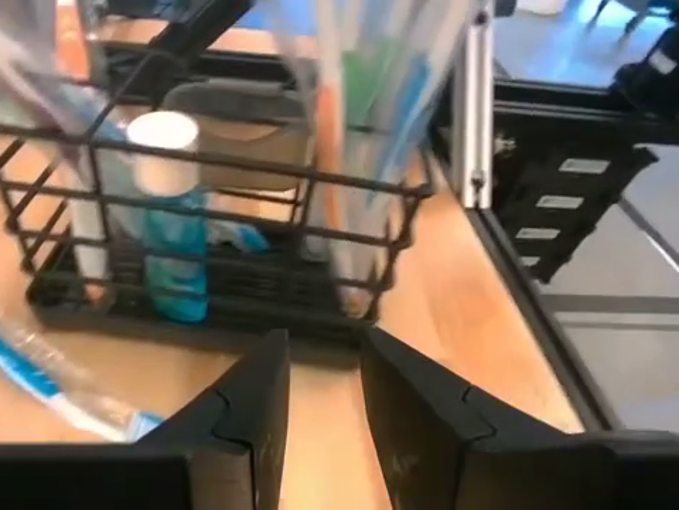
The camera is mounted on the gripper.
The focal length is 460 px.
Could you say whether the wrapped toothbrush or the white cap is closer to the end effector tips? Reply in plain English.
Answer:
It's the white cap that's closer.
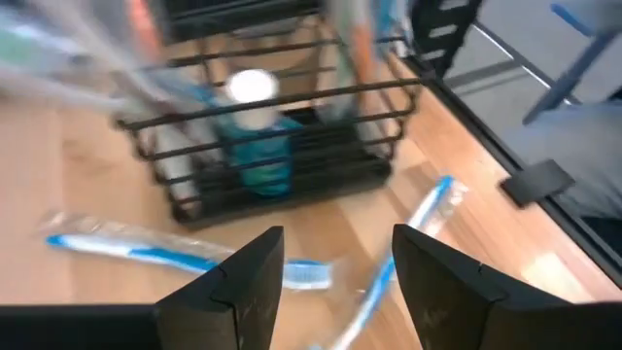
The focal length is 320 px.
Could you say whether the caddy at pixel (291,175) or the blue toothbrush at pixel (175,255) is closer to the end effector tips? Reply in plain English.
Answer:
It's the caddy that's closer.
